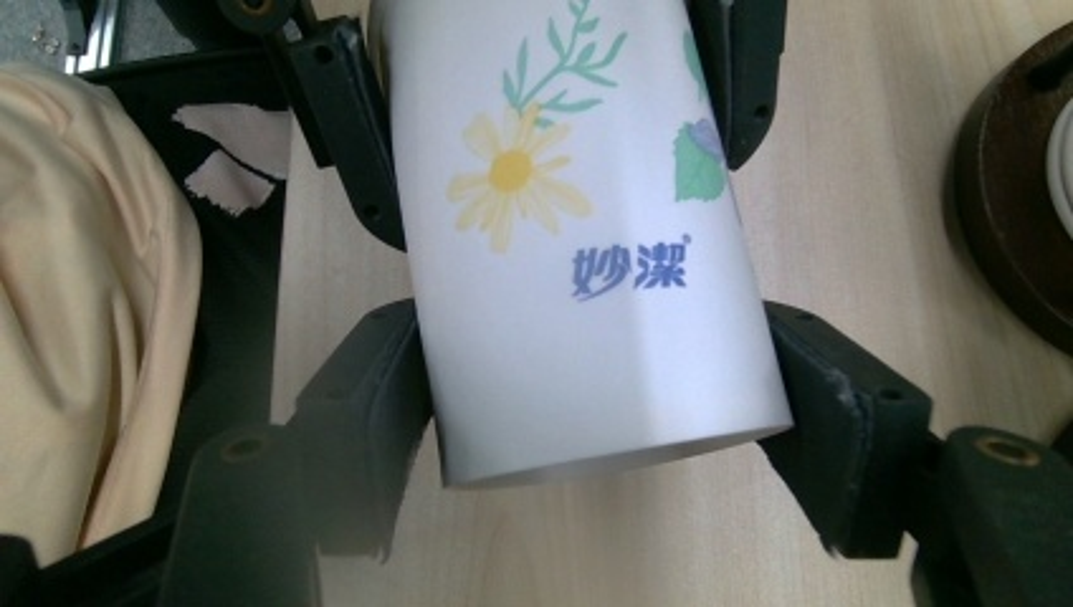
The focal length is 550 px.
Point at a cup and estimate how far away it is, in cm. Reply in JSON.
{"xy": [598, 337], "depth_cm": 5.8}
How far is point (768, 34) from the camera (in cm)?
9.5
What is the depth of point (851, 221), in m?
0.160
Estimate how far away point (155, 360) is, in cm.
21.5
